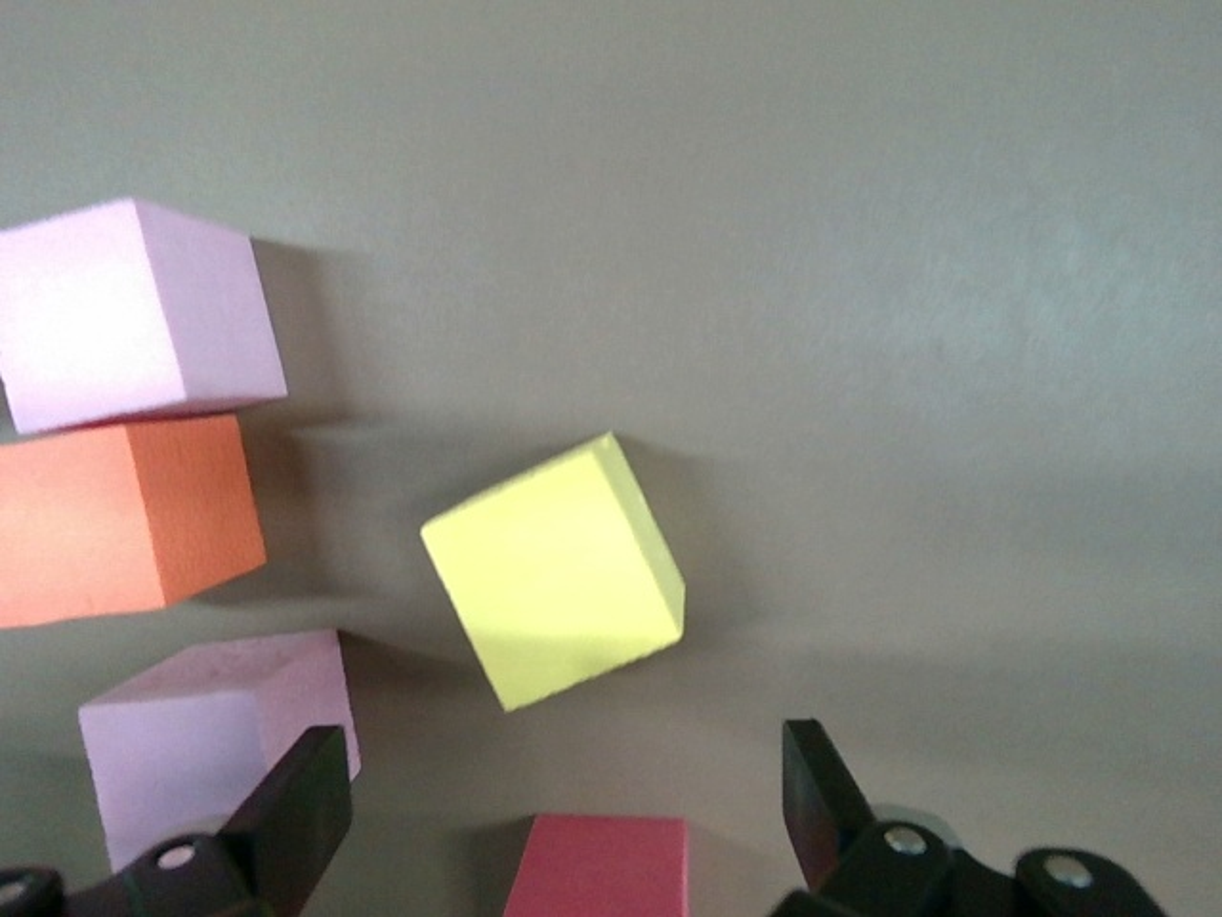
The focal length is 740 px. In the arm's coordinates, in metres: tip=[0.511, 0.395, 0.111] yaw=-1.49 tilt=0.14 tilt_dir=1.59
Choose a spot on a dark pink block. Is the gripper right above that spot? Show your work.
Dark pink block: at (587, 864)
Spot straight below the gripper: (603, 643)
Gap right in the picture ≈ -0.010 m
Gap up in the picture ≈ -0.091 m
Picture right, in the arm's axes = (cos(yaw), sin(yaw)) = (cos(-1.49), sin(-1.49)) = (0.081, -0.997)
Picture up, in the arm's axes = (-sin(yaw), cos(yaw)) = (0.997, 0.081)
Move = gap right · picture right + gap up · picture up = -0.010 · (0.081, -0.997) + (-0.091) · (0.997, 0.081) = (-0.092, 0.003) m
Target = tip + move = (0.511, 0.395) + (-0.092, 0.003) = (0.419, 0.398) m
Length of the move = √((-0.092)² + 0.003²) = 0.092 m
Lined up (within 0.02 m)? 0.092 ≥ 0.02, so no
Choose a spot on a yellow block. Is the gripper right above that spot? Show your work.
Yellow block: at (554, 562)
Spot straight below the gripper: (603, 643)
Gap right in the picture ≈ -0.014 m
Gap up in the picture ≈ 0.024 m
Picture right, in the arm's axes = (cos(yaw), sin(yaw)) = (cos(-1.49), sin(-1.49)) = (0.081, -0.997)
Picture up, in the arm's axes = (-sin(yaw), cos(yaw)) = (0.997, 0.081)
Move = gap right · picture right + gap up · picture up = -0.014 · (0.081, -0.997) + 0.024 · (0.997, 0.081) = (0.023, 0.016) m
Target = tip + move = (0.511, 0.395) + (0.023, 0.016) = (0.534, 0.411) m
Length of the move = √(0.023² + 0.016²) = 0.028 m
Lined up (within 0.02 m)? 0.028 ≥ 0.02, so no
